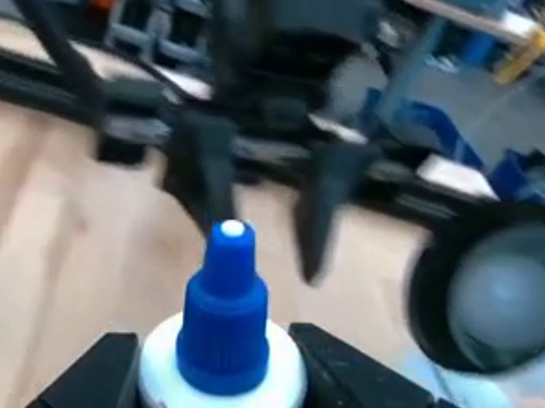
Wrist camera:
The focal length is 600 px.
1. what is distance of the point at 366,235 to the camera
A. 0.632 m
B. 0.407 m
A.
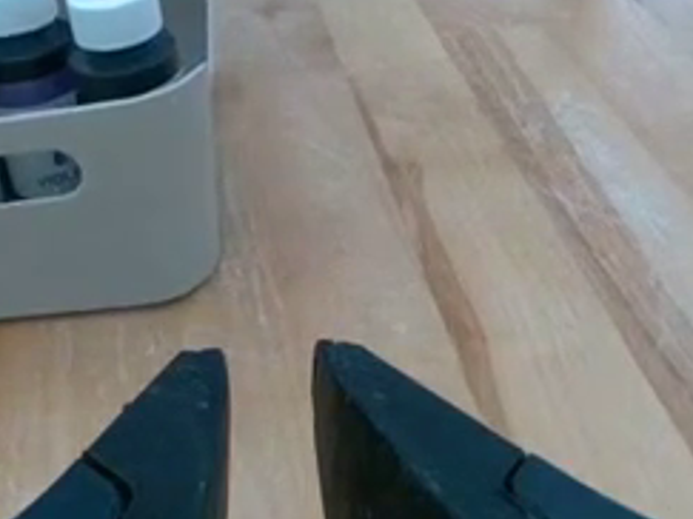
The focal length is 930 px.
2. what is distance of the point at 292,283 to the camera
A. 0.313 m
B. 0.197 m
A.
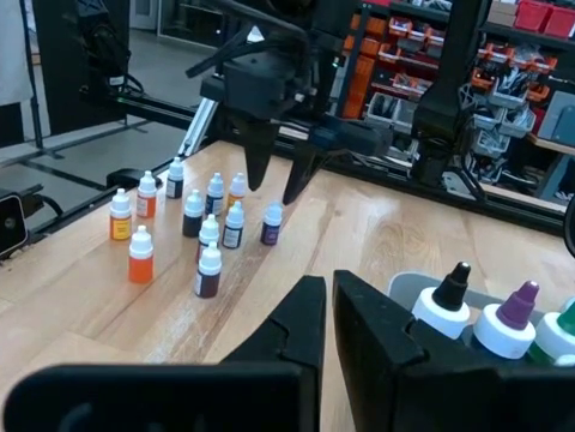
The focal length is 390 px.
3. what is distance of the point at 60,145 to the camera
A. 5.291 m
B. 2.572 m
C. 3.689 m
B.
